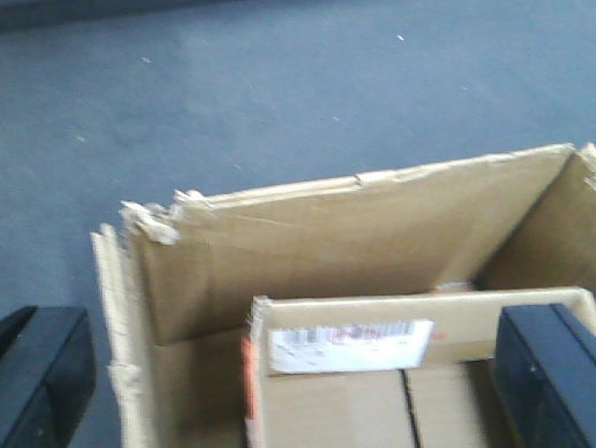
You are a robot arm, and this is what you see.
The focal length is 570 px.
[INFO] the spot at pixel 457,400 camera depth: 0.421m
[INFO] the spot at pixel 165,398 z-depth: 0.457m
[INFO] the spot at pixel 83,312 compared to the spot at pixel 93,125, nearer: The spot at pixel 83,312
